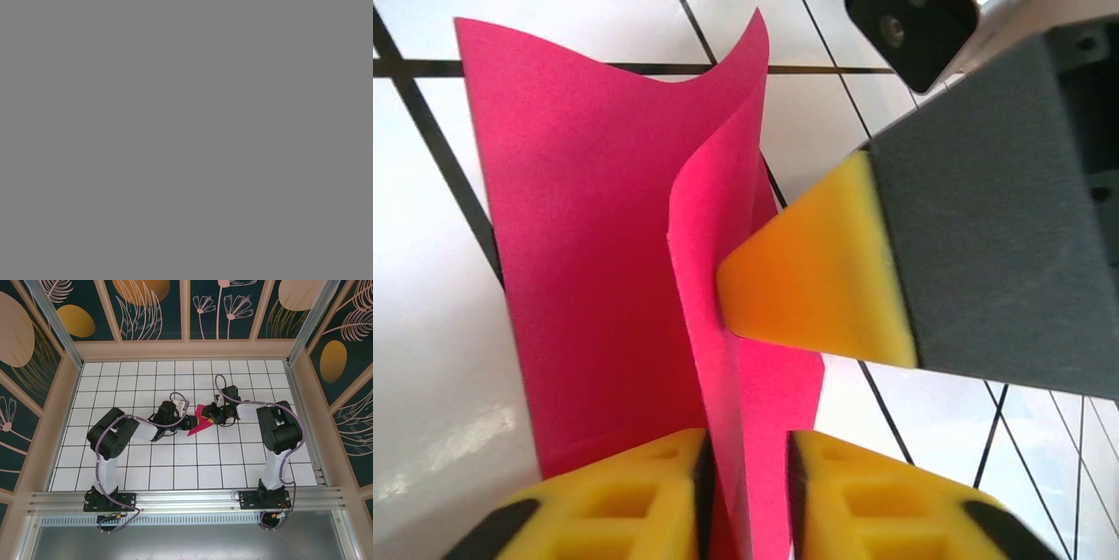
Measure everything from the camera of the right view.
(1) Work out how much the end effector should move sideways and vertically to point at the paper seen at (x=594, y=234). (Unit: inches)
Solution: Left: 1.4 in; up: 1.4 in
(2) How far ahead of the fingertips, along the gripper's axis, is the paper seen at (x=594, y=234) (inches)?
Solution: Roughly 1.3 in
